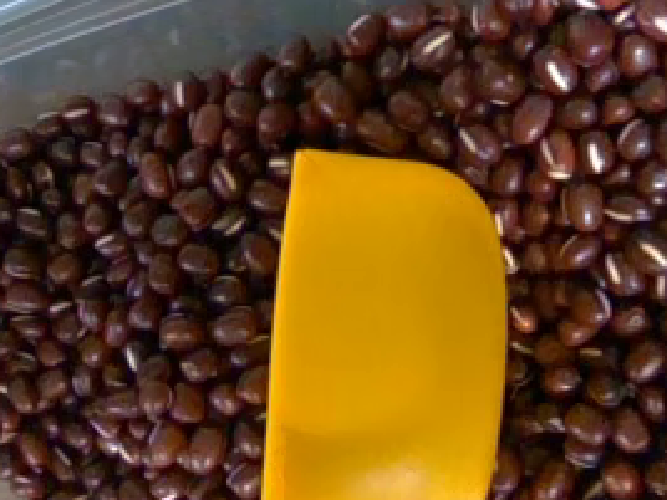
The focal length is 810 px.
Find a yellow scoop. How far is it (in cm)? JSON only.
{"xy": [389, 354], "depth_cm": 9.3}
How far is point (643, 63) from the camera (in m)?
0.118
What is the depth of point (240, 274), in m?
0.142
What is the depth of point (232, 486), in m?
0.142
